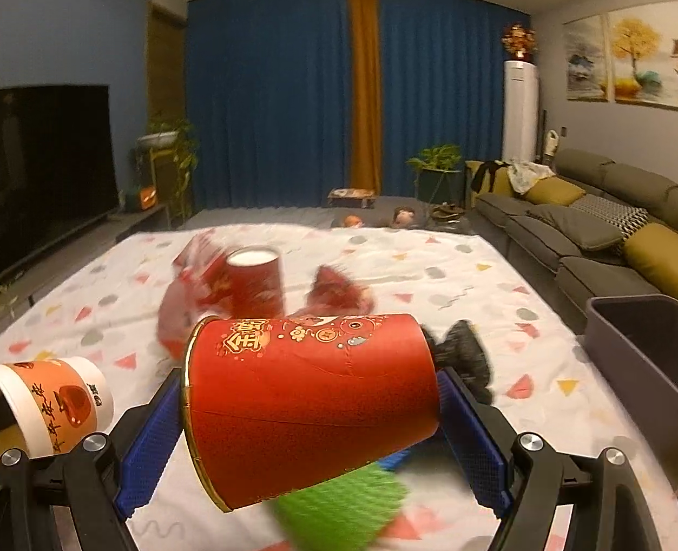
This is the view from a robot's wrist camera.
- From the camera, how far is point <179, 486>? Report lengths in centimetres. Roughly is fine. Tell me briefly.
- The depth is 17 centimeters.
- How distant is point <179, 486> from point <355, 38>? Report lengths in centimetres. Roughly is fine. Tell me briefly.
- Close to 351 centimeters.
- Please report the distance between the lens and point <355, 38>. Report lengths in centimetres. Roughly is fine. Tell me briefly.
- Estimated at 267 centimeters.
- Estimate the camera's range to point <303, 248>. Report lengths in centimetres. Roughly is fine. Tell me briefly.
- 57 centimeters.
- depth from camera for point <54, 268>
Report lengths in centimetres. Roughly is fine. Tell me briefly.
- The camera is 110 centimeters from point <54, 268>.
